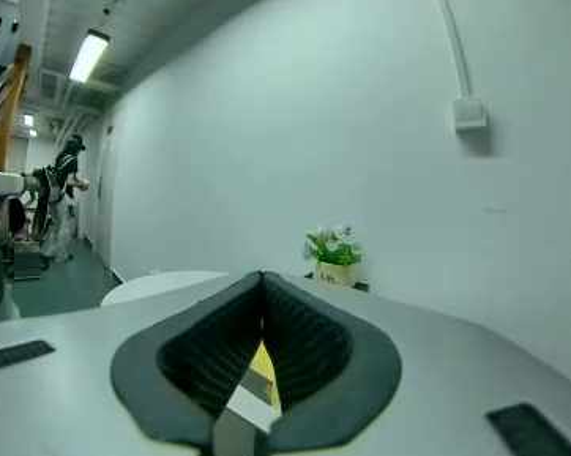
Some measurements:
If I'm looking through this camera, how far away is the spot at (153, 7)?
Roughly 124.1 centimeters.
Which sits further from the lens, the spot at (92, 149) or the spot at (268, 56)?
The spot at (92, 149).
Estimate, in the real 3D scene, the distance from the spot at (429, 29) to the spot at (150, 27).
Roughly 235.7 centimeters.
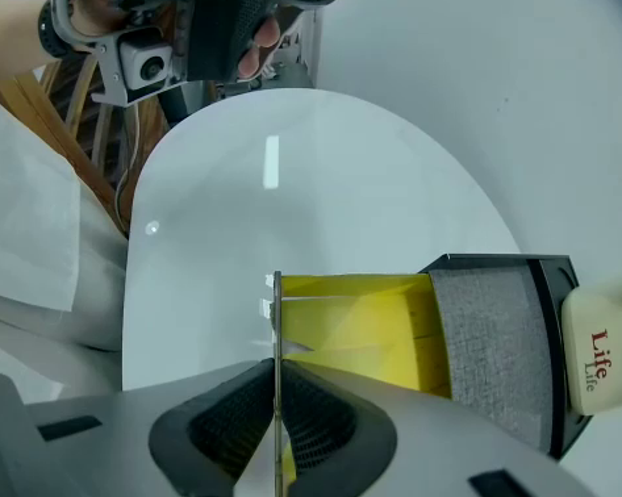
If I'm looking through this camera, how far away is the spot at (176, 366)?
Roughly 13.7 centimeters.
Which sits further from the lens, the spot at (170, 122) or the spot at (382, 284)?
The spot at (170, 122).
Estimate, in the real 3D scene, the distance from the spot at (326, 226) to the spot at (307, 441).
Roughly 19.6 centimeters.
